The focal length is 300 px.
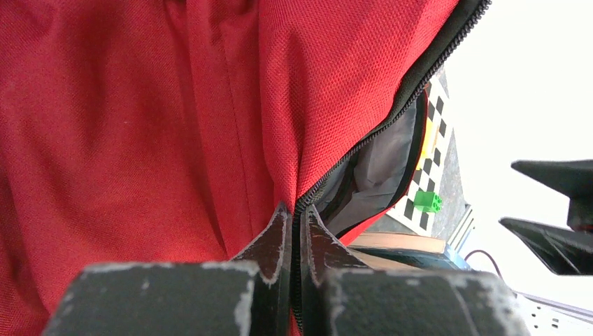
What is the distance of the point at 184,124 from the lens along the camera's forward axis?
0.697 feet

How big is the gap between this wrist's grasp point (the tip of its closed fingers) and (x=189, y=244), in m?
0.109

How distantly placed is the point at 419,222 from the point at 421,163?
12.4 cm

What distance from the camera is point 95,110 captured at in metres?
0.201

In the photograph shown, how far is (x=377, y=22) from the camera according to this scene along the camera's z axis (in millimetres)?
123

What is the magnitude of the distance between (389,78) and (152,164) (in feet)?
0.549

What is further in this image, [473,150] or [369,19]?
[473,150]

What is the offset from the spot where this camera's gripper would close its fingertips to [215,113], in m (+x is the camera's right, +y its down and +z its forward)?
(-0.055, -0.055, 0.051)

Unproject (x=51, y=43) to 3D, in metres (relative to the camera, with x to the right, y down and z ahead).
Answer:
(-0.156, -0.078, 0.187)

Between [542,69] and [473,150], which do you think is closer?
[542,69]

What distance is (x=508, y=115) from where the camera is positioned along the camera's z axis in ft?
2.268

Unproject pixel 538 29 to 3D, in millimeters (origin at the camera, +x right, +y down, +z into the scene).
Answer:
(476, -280, 602)

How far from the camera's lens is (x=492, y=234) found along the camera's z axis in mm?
844

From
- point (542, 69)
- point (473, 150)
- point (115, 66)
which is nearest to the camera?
point (115, 66)

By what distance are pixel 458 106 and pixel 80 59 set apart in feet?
2.551

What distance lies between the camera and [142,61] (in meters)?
0.206

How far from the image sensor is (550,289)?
0.807m

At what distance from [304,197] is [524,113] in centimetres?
74.7

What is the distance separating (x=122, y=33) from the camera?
7.91 inches

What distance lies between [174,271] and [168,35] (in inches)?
8.43

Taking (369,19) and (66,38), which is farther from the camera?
(66,38)

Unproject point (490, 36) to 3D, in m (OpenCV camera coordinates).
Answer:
(0.413, -0.288, 0.653)

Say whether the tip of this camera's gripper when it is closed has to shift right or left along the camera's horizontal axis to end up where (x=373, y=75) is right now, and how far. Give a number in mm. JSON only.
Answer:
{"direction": "right", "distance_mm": 33}

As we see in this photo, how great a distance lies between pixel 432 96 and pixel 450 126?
0.124 metres

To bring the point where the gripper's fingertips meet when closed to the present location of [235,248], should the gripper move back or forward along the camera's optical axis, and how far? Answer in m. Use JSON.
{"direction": "forward", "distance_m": 0.055}

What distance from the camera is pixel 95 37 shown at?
19.7 centimetres

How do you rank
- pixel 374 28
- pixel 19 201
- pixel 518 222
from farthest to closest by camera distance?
pixel 518 222, pixel 19 201, pixel 374 28
